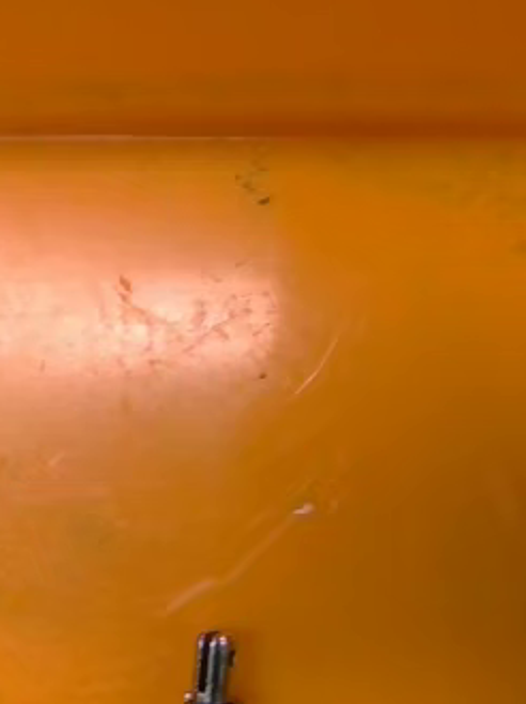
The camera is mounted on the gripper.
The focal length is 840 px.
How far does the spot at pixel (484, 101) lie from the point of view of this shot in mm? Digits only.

115

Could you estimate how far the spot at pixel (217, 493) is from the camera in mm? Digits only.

122

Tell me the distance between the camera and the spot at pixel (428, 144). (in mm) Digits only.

125

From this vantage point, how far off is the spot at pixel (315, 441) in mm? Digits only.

122

